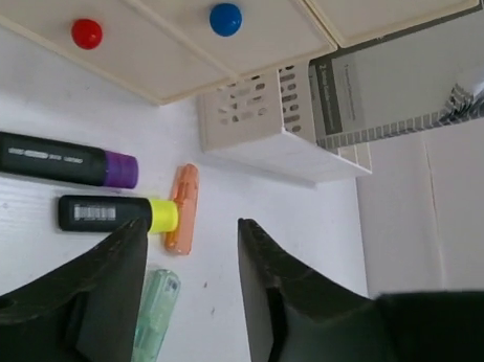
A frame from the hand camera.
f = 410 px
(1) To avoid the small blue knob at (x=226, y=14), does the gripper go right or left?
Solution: Left
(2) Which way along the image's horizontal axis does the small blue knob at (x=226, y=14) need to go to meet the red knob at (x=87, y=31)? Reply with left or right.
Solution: Left
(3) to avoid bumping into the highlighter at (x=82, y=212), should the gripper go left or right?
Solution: Right
